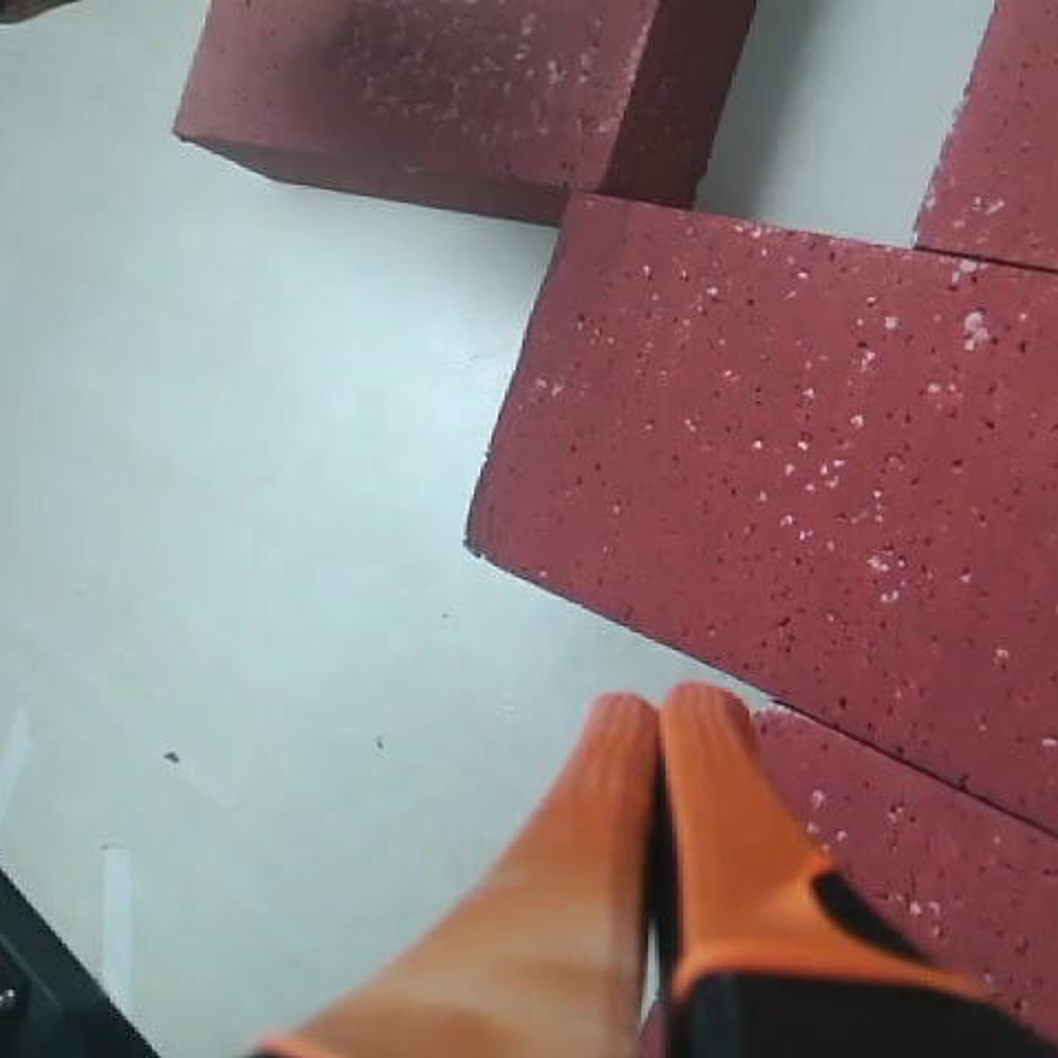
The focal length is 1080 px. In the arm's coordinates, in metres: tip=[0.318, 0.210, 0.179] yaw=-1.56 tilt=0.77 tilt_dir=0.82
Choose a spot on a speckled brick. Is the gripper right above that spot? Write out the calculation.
Speckled brick: at (1032, 527)
Spot straight below the gripper: (1033, 716)
Gap right in the image ≈ 0.000 m
Gap up in the image ≈ 0.041 m
Image right, in the arm's axes = (cos(yaw), sin(yaw)) = (cos(-1.56), sin(-1.56)) = (0.011, -1.000)
Image up, in the arm's axes = (-sin(yaw), cos(yaw)) = (1.000, 0.011)
Move = gap right · image right + gap up · image up = 0.000 · (0.011, -1.000) + 0.041 · (1.000, 0.011) = (0.041, 0.000) m
Target = tip + move = (0.318, 0.210) + (0.041, 0.000) = (0.359, 0.210) m
Length of the move = √(0.041² + 0.000²) = 0.041 m
Lined up (within 0.02 m)? 0.041 ≥ 0.02, so no
